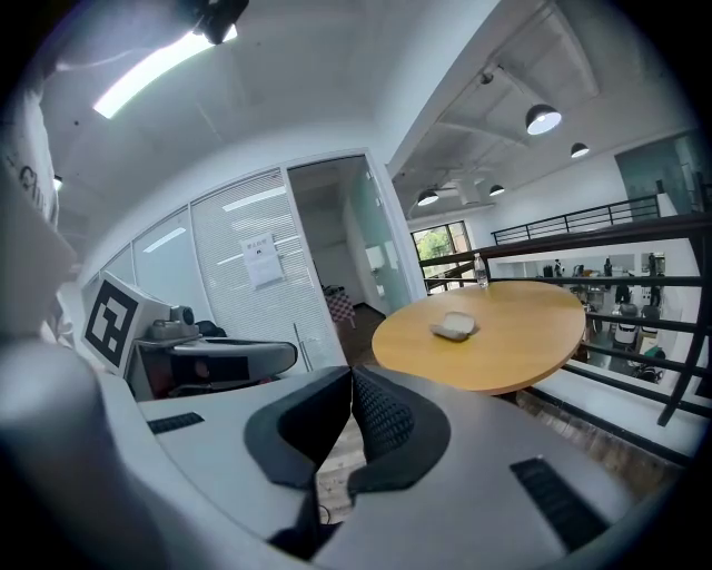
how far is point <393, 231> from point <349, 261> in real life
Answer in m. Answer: Roughly 2.91 meters
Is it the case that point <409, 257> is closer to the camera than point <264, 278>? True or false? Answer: False
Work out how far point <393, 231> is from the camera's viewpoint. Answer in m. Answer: Roughly 1.65 meters
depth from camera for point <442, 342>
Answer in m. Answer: Roughly 0.58 meters
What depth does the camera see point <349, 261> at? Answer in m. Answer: Roughly 4.51 meters
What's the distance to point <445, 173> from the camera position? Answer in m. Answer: Roughly 4.11 meters
